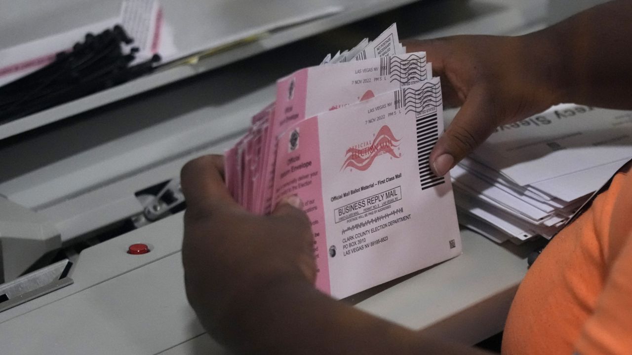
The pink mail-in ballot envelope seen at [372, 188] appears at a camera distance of 28.3 inches.
